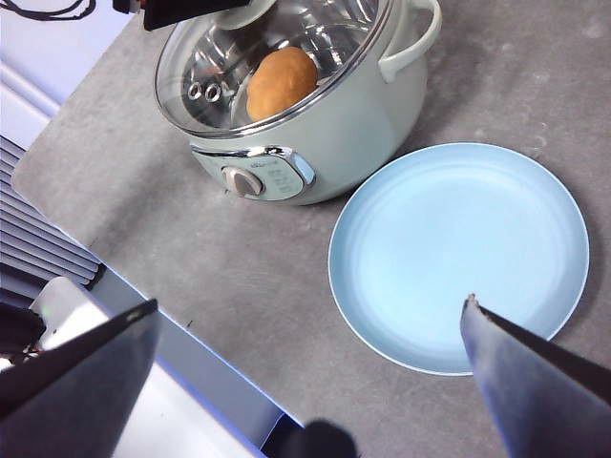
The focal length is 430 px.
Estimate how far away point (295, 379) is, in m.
0.38
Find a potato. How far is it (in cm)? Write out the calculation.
Location: (280, 81)
Edge pixels: (246, 97), (313, 64)
Size in pixels = √((313 - 246)² + (97 - 64)²) = 75 px
Physical size ≈ 7.2 cm
Distance from the camera = focal length × physical size / size in pixels = 430 × 7.2 / 75 = 41.3 cm
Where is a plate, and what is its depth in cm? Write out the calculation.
Location: (458, 254)
Edge pixels: (339, 309), (576, 202)
Size in pixels = √((576 - 339)² + (309 - 202)²) = 260 px
Physical size ≈ 20.0 cm
Distance from the camera = focal length × physical size / size in pixels = 430 × 20.0 / 260 = 33.1 cm
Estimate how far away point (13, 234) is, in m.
1.43
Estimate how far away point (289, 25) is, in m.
0.47
